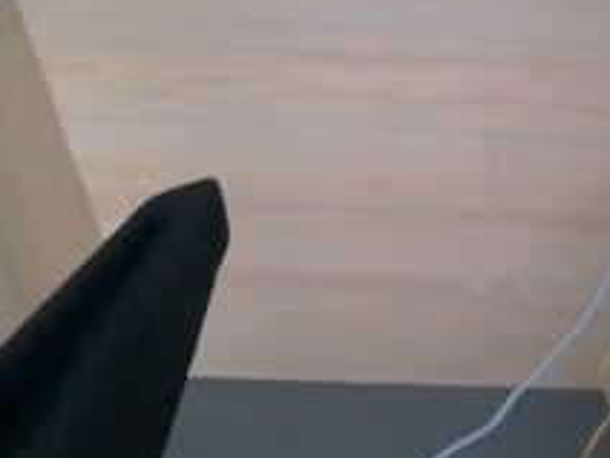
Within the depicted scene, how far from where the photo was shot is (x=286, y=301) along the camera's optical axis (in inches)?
46.28

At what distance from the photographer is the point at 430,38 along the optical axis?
2.921ft

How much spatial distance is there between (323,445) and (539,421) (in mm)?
268

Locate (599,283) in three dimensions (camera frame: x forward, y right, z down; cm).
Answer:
(107.4, 33.6, 6.4)

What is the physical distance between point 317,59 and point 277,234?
24.1 cm

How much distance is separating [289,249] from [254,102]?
0.663ft

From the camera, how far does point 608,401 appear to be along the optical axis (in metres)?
1.184

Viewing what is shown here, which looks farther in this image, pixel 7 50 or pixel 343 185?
pixel 343 185

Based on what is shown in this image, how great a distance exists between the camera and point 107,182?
108.3 cm

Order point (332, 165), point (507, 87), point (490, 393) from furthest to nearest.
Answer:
point (490, 393) → point (332, 165) → point (507, 87)

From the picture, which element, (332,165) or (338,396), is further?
(338,396)

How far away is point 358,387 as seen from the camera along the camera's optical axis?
4.142ft

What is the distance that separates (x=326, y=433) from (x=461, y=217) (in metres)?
0.353

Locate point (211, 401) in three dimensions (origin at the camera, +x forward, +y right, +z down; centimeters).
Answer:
(127.6, -11.0, 21.9)

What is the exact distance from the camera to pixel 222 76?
3.154 feet

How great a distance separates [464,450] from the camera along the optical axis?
117.7 centimetres

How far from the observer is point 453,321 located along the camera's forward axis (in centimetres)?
115.9

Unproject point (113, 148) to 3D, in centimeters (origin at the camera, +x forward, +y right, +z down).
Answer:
(104.8, -18.3, -7.9)

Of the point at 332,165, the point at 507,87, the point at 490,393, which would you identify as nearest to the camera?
the point at 507,87

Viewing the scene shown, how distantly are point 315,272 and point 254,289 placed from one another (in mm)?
80

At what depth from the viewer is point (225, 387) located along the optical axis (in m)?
1.289

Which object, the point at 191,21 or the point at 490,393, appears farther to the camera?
the point at 490,393

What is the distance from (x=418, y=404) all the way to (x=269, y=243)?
0.978 feet
